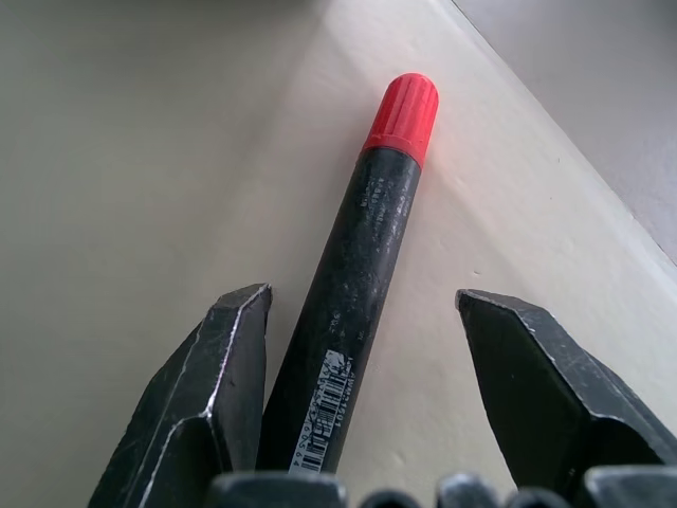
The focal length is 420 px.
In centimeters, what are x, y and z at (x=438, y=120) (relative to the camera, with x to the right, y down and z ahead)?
(3.7, -4.7, 14.6)

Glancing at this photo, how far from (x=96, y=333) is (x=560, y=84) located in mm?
188

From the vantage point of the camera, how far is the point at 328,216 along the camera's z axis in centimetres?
12.2

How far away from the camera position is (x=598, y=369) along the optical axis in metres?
0.064

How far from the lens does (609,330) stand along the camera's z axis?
0.134m

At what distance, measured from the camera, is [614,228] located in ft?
0.493

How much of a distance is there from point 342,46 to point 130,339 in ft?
0.387

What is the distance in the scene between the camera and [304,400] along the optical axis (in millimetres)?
87

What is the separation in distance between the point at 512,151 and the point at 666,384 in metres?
0.091

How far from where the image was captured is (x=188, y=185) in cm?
11.4

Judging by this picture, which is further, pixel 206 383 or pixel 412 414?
pixel 412 414

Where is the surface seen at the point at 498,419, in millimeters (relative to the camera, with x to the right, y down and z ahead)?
(33, 33, 82)

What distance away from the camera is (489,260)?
5.14 inches

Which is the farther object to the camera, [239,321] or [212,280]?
[212,280]

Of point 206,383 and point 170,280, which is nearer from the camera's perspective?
point 206,383

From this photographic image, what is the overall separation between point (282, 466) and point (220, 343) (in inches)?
1.26

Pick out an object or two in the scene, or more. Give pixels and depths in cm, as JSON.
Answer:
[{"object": "marker", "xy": [359, 287], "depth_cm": 10.0}]

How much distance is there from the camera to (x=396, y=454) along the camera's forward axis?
0.102 m
